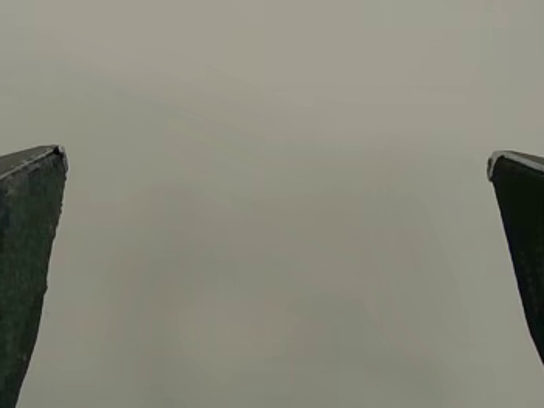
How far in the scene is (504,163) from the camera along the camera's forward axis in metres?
0.093

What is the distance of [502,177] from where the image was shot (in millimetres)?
94

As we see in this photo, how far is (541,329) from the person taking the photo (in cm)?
8.3

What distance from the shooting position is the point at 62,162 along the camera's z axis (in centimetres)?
9.8

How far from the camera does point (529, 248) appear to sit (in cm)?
8.6

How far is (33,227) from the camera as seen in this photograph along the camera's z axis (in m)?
0.082

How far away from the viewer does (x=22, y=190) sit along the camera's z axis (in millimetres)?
78
